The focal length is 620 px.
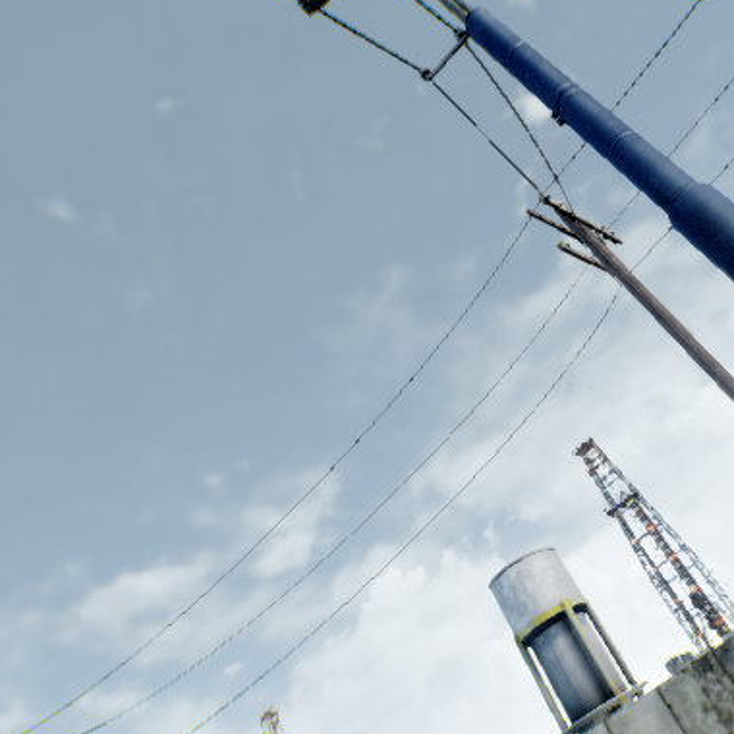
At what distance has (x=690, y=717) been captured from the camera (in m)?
10.2

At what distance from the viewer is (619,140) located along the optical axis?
3.64 m

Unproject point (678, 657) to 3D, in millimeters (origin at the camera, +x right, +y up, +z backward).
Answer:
(35695, -32857, -66050)

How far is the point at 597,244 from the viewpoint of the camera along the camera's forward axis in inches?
356

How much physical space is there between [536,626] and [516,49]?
99.6ft

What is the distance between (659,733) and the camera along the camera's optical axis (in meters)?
10.4

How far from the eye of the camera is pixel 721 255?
3.05 metres

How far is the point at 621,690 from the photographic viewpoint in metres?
27.7

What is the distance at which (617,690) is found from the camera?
2694 cm

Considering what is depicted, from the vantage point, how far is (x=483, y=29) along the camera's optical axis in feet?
15.6

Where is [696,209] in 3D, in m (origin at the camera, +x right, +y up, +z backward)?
(1.83, 0.88, -3.16)

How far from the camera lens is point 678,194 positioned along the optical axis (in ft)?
10.8

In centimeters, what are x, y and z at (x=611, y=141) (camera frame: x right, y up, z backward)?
(156, 143, -369)
